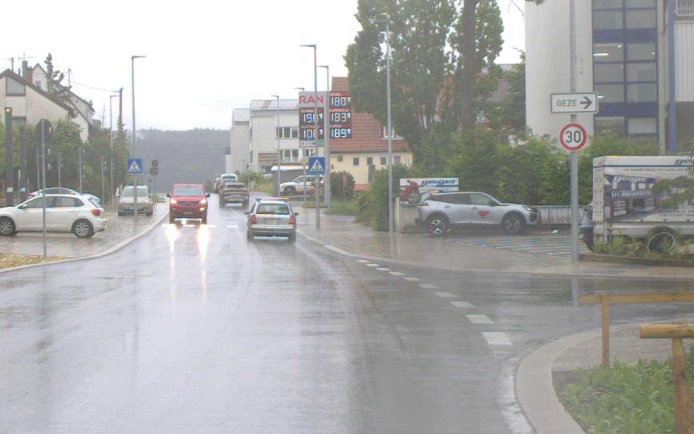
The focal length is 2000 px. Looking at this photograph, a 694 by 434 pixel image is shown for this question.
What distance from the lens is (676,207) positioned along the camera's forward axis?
1689 inches

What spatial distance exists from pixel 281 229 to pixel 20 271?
97.6ft

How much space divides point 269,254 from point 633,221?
27497 mm

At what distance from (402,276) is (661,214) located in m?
5.67

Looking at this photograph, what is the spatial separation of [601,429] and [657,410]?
395 millimetres

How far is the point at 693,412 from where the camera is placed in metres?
13.1

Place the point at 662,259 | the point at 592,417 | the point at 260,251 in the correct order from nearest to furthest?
the point at 592,417, the point at 662,259, the point at 260,251

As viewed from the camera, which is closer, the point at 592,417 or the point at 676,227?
the point at 592,417

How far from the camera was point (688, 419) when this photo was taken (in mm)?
12648

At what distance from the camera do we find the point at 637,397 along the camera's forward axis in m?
14.6

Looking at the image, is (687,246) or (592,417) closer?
(592,417)

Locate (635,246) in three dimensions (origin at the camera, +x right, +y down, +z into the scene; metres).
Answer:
(5.96, 0.60, 41.59)

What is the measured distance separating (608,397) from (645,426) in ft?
7.50

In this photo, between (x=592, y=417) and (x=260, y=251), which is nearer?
(x=592, y=417)

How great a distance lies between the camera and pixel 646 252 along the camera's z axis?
4157cm

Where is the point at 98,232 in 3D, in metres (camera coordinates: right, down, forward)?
(-8.19, 0.49, 65.46)

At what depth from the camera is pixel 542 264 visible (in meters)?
42.1

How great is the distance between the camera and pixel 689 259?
40005 mm

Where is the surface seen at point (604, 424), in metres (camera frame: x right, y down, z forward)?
(1.67, 1.34, 13.02)

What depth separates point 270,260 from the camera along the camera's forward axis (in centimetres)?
6880

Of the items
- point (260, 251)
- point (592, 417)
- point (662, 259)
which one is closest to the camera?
point (592, 417)

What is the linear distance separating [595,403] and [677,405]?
4.08ft

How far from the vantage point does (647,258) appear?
4097 cm
